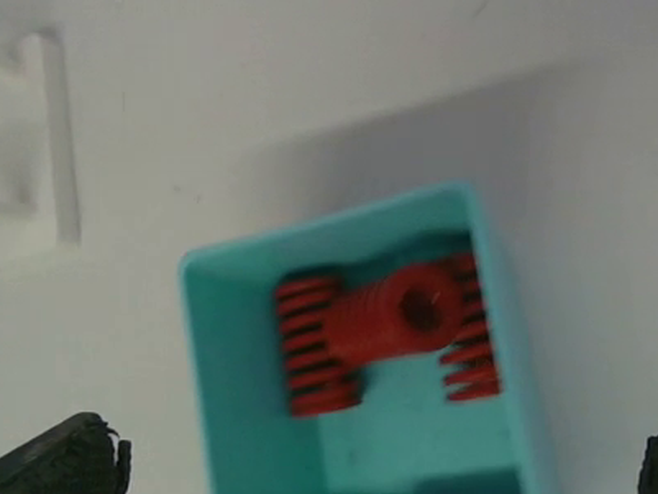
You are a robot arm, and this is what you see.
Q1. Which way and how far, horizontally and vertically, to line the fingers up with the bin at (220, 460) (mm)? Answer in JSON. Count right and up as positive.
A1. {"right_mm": -53, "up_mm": -97}

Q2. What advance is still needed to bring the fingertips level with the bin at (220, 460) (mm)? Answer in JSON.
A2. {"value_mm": 92}

